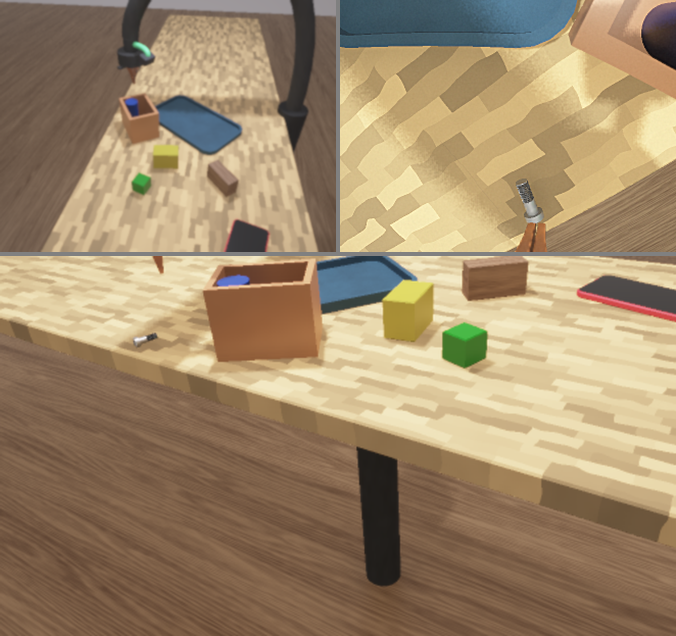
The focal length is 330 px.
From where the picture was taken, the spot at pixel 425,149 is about 8.2 inches away.
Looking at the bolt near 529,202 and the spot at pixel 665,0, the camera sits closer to the spot at pixel 665,0.
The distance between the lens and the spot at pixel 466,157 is 8.1 inches.
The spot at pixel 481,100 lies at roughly 7.5 inches from the camera.
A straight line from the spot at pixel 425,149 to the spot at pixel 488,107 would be 2.0 inches long.
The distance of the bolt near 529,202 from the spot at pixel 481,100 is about 2.7 inches.
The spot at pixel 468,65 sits 7.3 inches from the camera.
